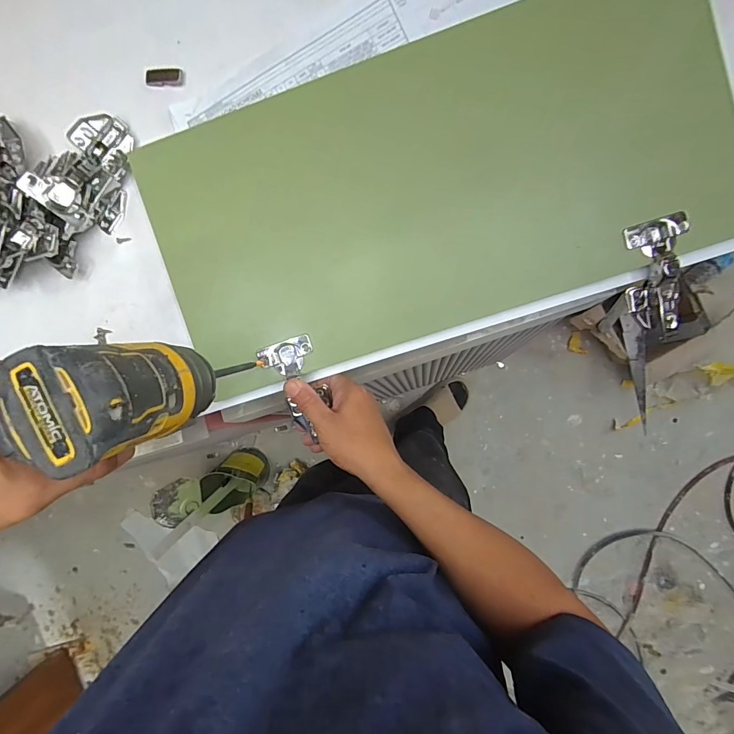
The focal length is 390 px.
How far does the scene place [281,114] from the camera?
16.53 inches

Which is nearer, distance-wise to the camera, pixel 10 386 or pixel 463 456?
pixel 10 386

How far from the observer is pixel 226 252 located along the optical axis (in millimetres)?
443

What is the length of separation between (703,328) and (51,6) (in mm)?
1435

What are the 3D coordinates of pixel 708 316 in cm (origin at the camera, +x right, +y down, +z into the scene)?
(93.1, -13.8, 106.1)

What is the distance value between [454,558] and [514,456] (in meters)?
1.04

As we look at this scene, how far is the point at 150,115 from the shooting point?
1.437 feet

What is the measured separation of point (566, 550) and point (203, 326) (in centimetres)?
140.3

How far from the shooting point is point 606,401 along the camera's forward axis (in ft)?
4.09

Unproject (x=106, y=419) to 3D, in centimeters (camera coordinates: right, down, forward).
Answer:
(-11.8, 2.4, 17.7)

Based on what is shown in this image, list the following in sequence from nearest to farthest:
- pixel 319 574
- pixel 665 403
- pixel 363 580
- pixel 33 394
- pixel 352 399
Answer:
pixel 33 394 → pixel 319 574 → pixel 363 580 → pixel 352 399 → pixel 665 403

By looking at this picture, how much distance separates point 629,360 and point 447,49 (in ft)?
3.39

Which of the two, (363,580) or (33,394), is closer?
(33,394)

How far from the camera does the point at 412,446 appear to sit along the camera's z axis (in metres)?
0.80

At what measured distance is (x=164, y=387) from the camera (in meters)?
0.21

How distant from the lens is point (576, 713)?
9.32 inches

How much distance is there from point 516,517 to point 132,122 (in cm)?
141.5

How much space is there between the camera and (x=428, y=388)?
129.8 cm

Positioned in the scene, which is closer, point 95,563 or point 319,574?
point 319,574

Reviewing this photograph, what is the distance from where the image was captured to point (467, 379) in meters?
1.29

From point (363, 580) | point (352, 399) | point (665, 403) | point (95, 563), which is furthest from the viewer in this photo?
point (95, 563)

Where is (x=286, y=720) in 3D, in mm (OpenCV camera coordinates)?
(-42, 186, 205)

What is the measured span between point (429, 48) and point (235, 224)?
27.1 cm
